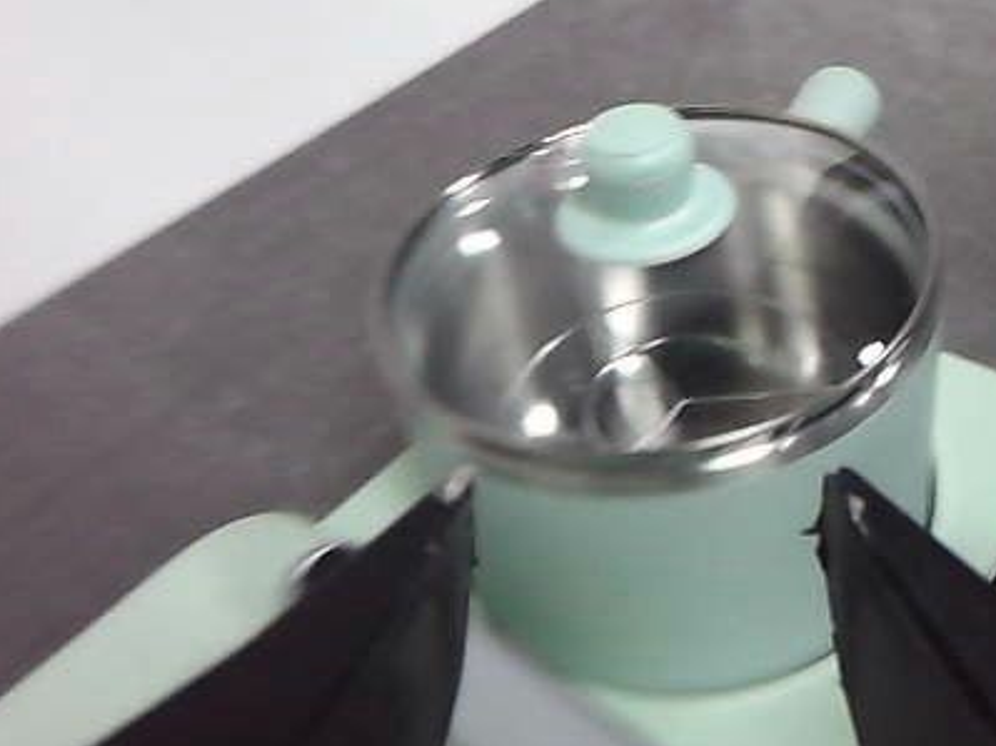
In the left-right direction, how far is the lid near column 592, row 268 from the fingers? (Unit: cm) left by 1.7 cm
What is the projected distance from the fingertips to the lid near column 592, row 268 along the approach direction? (Unit: cm) around 20.6 cm
